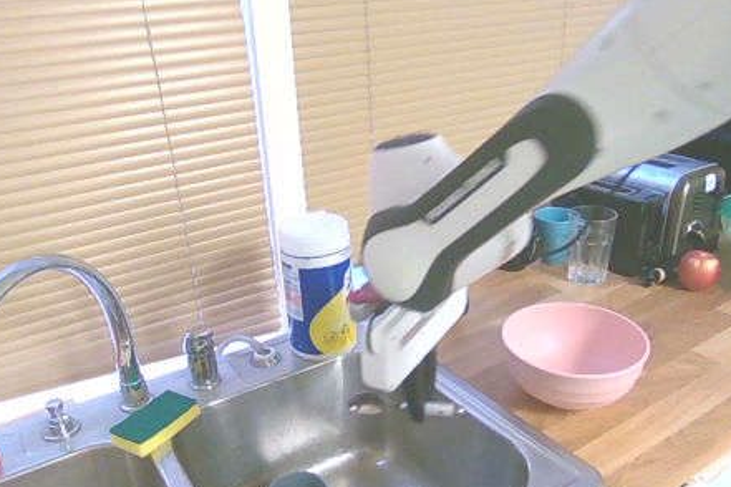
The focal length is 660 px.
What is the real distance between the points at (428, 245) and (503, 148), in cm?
11.0
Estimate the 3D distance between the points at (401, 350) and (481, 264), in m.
0.17
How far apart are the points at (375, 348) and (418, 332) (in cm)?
7.7
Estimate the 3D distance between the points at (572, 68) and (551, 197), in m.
0.10
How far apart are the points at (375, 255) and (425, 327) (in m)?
0.20
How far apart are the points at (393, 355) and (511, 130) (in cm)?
31.3
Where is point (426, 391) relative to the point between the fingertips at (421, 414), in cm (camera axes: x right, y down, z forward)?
0.4, -3.5, -2.4
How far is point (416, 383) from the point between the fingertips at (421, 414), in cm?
6.7
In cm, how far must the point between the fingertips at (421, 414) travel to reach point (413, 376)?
7.6
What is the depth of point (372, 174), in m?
0.70
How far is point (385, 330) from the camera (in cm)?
70.8
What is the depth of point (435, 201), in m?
0.55
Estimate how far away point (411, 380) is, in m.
0.80
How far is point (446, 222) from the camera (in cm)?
54.3
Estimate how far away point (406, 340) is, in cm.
74.4
